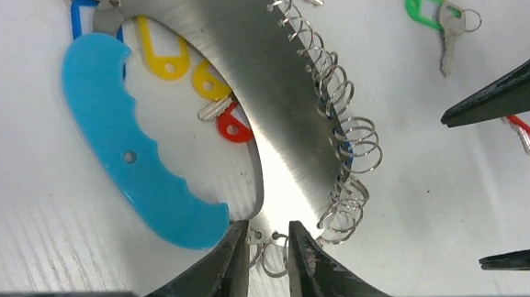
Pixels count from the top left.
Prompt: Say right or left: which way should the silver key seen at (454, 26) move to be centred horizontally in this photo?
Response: left

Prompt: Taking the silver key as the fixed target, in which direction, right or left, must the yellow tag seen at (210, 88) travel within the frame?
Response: right

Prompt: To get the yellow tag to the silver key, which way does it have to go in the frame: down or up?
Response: up

